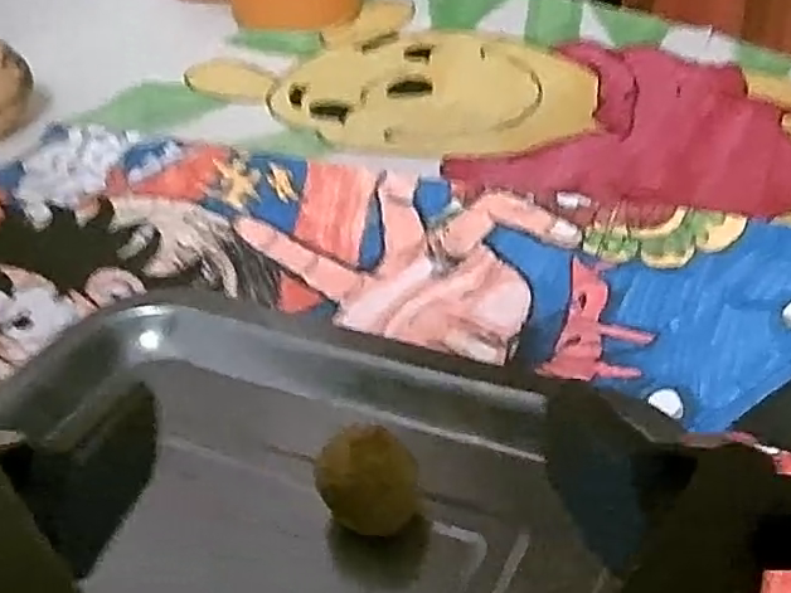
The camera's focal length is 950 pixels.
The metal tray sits 22.9 centimetres from the camera.
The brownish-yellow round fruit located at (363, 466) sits 22.3 centimetres from the camera.
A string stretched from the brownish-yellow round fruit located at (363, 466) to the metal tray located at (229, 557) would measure 4.5 centimetres.
